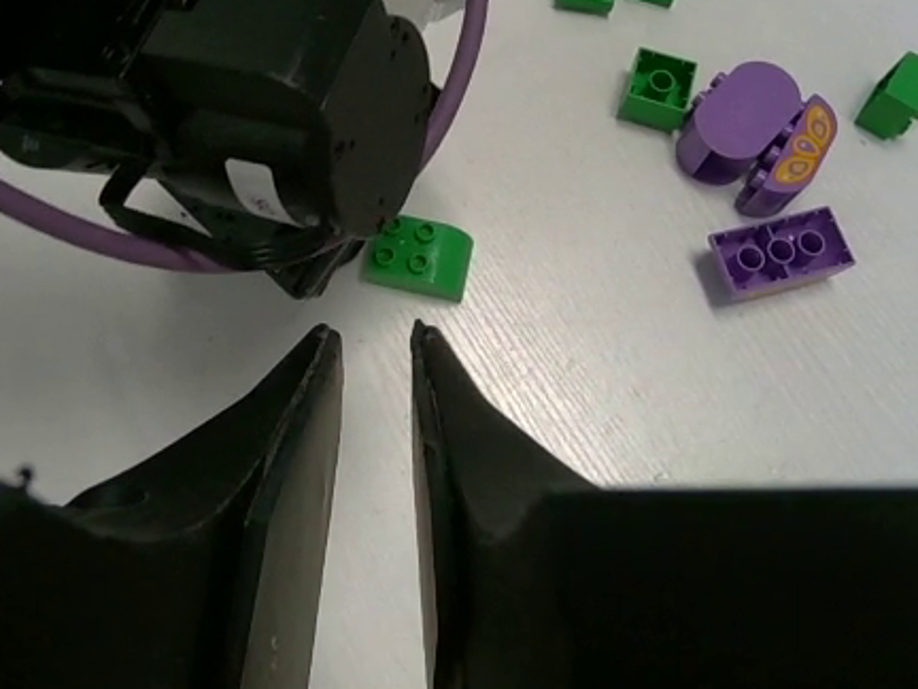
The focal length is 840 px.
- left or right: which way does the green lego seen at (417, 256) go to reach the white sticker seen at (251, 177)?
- left
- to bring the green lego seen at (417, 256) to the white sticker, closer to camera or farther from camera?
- closer
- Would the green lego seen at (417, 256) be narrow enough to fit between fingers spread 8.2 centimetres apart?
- yes
